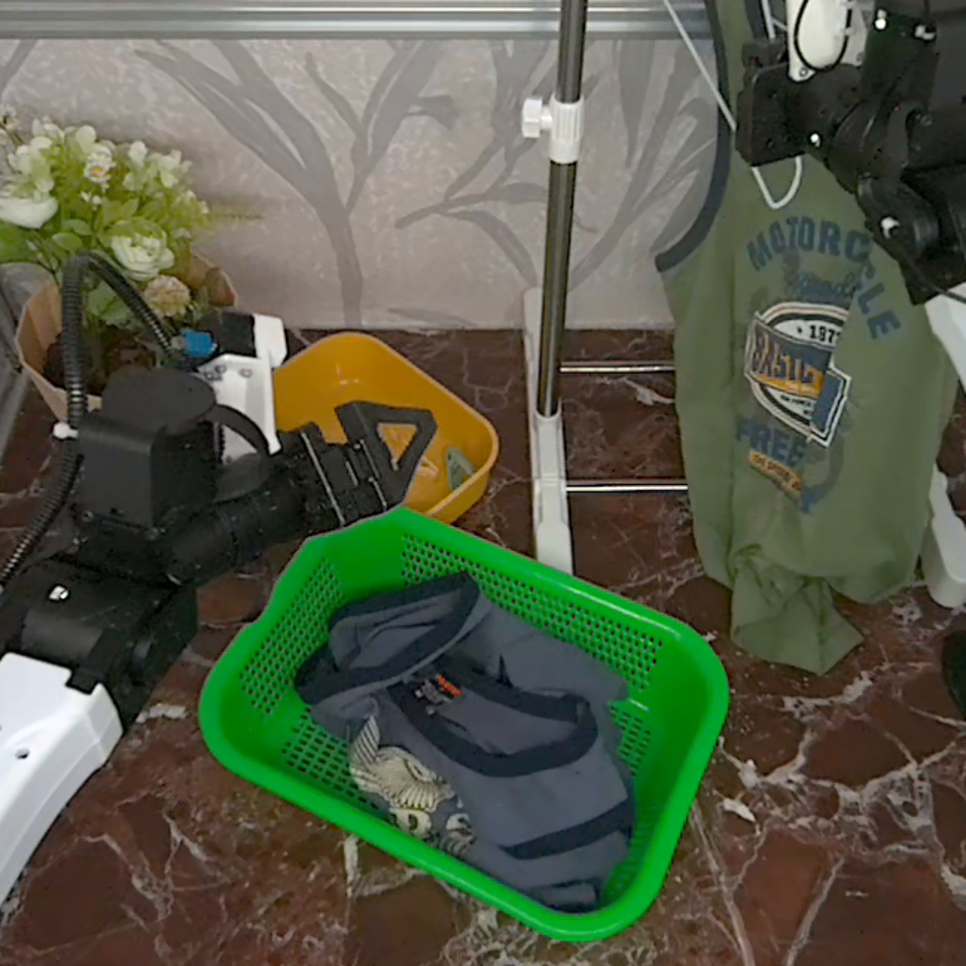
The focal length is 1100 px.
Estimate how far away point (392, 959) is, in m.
0.822
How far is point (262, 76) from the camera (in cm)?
102.8
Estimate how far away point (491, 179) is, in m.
1.123
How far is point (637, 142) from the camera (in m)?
1.095
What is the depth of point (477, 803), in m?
0.820
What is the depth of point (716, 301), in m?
1.009
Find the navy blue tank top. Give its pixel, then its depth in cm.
(500, 741), 81.4 cm
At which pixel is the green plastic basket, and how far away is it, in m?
(669, 679), 0.885 m
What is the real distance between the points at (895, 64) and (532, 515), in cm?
56.4
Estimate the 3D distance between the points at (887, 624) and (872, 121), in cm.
53.6
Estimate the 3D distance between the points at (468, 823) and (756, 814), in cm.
24.0
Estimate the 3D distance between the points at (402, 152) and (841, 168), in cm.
55.5
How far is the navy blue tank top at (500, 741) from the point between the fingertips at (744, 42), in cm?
53.3
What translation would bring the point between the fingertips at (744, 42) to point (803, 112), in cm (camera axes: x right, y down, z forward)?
1.3, 7.7, -9.7
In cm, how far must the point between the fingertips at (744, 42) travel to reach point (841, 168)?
17.4
